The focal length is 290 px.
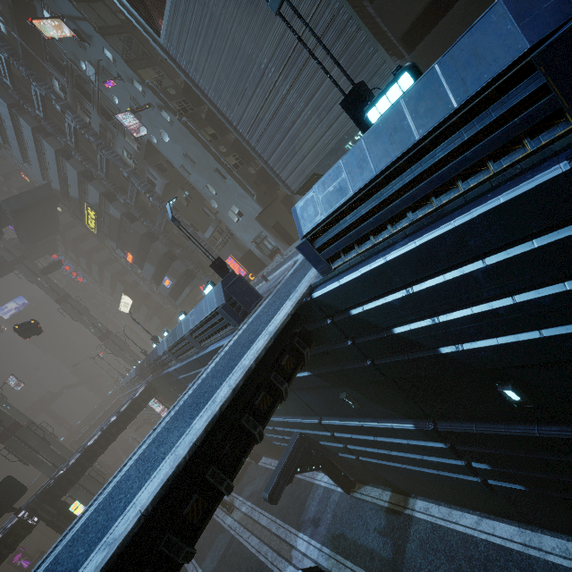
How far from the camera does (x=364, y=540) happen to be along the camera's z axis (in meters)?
14.3

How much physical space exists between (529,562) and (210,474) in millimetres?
11791

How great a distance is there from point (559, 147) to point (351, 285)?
429 centimetres

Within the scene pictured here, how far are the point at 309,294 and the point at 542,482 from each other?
335 inches

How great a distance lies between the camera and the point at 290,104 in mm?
16203

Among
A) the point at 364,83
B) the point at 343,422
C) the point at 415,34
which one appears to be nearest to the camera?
the point at 364,83

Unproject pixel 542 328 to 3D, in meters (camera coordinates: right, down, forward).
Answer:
(4.91, 0.81, 5.47)

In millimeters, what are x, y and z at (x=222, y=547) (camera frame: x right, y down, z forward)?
(-4706, 19524, 21359)

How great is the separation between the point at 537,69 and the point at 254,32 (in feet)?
52.3

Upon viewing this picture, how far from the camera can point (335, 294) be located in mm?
7652

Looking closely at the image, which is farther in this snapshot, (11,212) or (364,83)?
(11,212)

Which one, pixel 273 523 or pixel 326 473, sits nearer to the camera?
pixel 326 473

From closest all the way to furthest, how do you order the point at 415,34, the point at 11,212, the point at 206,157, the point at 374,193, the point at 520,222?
the point at 520,222
the point at 374,193
the point at 415,34
the point at 206,157
the point at 11,212

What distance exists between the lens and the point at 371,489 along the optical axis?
52.9 feet

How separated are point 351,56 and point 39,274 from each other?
5635 centimetres

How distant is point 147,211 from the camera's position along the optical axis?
33.8 m

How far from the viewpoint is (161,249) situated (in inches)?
1283

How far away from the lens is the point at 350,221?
21.5 feet

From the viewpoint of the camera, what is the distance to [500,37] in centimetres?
390

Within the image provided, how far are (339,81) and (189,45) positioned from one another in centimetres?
974

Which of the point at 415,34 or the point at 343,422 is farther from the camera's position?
the point at 415,34

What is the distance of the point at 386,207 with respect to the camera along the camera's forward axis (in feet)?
19.5

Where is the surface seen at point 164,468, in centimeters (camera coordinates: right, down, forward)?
(-241, 364, 570)
